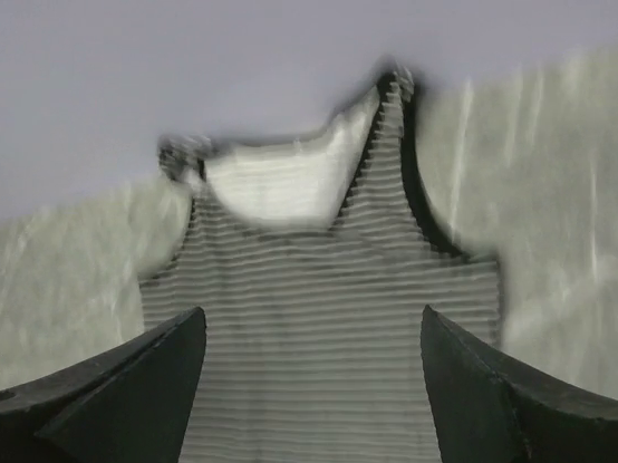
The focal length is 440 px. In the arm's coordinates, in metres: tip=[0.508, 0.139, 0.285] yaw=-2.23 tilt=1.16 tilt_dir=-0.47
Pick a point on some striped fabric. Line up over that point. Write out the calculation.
Striped fabric: at (311, 440)
Going straight down, the gripper lands at: (443, 355)
Gap right in the image ≈ -0.127 m
Gap up in the image ≈ -0.077 m
Image right, in the arm's axes = (cos(yaw), sin(yaw)) = (cos(-2.23), sin(-2.23)) = (-0.612, -0.790)
Image up, in the arm's axes = (-sin(yaw), cos(yaw)) = (0.790, -0.612)
Move = gap right × image right + gap up × image up = -0.127 × (-0.612, -0.790) + (-0.077) × (0.790, -0.612) = (0.017, 0.147) m
Target = tip + move = (0.508, 0.139) + (0.017, 0.147) = (0.525, 0.286) m
Length of the move = √(0.017² + 0.147²) = 0.148 m
Lined up before moving (within 0.02 m)? 0.148 ≥ 0.02, so no
